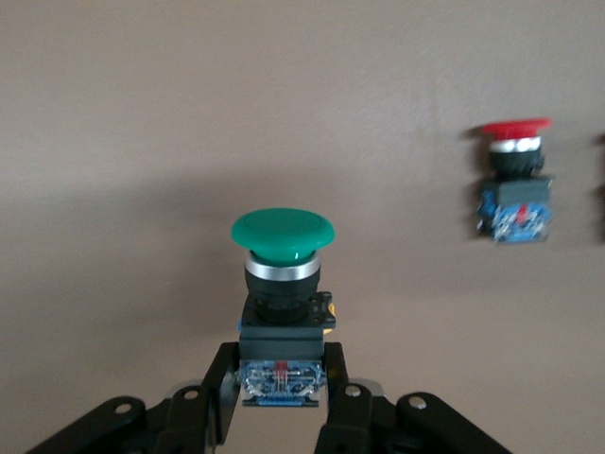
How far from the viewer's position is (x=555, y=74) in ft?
0.79

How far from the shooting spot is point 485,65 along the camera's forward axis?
241mm

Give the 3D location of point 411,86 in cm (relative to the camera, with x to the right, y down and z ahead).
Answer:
(7.2, -9.5, 24.5)

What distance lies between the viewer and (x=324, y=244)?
0.14m

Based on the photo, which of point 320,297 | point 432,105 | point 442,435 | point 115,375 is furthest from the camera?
point 115,375

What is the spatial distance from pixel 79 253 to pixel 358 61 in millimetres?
245

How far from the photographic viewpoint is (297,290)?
0.449ft

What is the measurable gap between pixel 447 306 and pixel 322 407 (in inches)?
4.89

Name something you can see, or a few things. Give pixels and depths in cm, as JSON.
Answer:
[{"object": "green button", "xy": [283, 275], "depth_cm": 13.2}, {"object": "red-capped button", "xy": [515, 180], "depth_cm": 23.4}]

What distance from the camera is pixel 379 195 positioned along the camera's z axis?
259mm

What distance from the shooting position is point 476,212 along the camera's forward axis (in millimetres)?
258

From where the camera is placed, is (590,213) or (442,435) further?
(590,213)

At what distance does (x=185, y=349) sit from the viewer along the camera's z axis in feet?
0.94

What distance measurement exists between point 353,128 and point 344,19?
0.07 metres

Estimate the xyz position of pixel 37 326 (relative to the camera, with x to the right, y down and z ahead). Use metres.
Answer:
(-0.211, 0.078, 0.286)

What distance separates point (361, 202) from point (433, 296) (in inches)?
3.55

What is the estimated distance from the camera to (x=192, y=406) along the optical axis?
0.362ft

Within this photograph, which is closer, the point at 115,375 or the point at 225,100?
the point at 225,100
